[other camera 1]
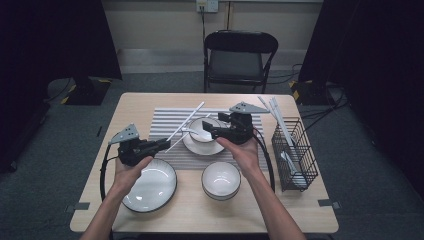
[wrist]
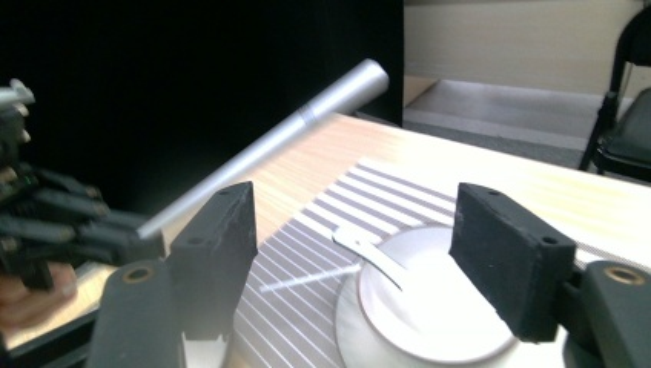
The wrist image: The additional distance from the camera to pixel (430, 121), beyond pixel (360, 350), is 1550 millimeters.
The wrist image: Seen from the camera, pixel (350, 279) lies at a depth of 308 millimeters.
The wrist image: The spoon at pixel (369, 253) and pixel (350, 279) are 57 millimeters apart.
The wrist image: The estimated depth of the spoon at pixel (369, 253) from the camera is 264 millimeters.
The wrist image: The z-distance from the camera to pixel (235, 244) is 83 millimeters.
